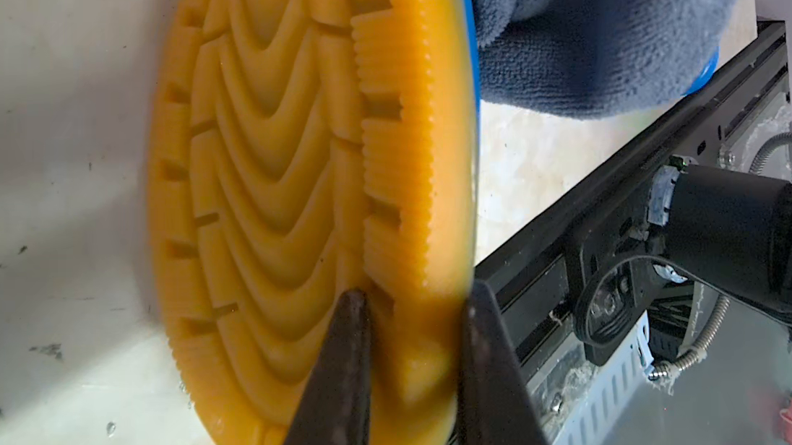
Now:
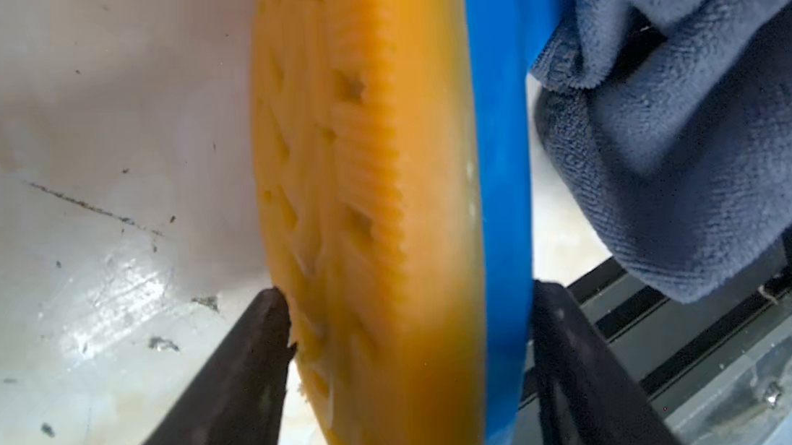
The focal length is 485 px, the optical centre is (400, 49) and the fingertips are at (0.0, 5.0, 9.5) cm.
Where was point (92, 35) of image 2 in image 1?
out of view
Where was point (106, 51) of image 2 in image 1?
out of view
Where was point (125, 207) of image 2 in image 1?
out of view
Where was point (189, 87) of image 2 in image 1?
[71, 100]
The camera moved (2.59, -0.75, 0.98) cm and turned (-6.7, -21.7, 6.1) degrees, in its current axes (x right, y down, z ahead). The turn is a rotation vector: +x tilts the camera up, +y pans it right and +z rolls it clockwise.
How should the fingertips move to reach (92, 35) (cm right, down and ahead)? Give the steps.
Same point in image 1: out of view, so can't triangulate
Depth by eye ≈ 11.9 cm
Right of the camera = (x - centre x) × depth / focal length = (92 - 400) × 11.9 / 485 = -7.6 cm
Down from the camera = (y - centre y) × depth / focal length = (35 - 49) × 11.9 / 485 = -0.3 cm
Offset = (right, down, depth) - fingertips = (-7.6, -0.3, 11.9) - (0.0, 5.0, 9.5) = (-7.6, -5.3, 2.4) cm
If I closed now, would that point be between the fingertips? no
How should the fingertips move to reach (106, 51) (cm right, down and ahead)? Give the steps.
Same point in image 1: out of view, so can't triangulate
Depth by eye ≈ 12.0 cm
Right of the camera = (x - centre x) × depth / focal length = (106 - 400) × 12.0 / 485 = -7.3 cm
Down from the camera = (y - centre y) × depth / focal length = (51 - 49) × 12.0 / 485 = 0.0 cm
Offset = (right, down, depth) - fingertips = (-7.3, 0.0, 12.0) - (0.0, 5.0, 9.5) = (-7.3, -5.0, 2.5) cm
If I closed now, would that point be between the fingertips? no
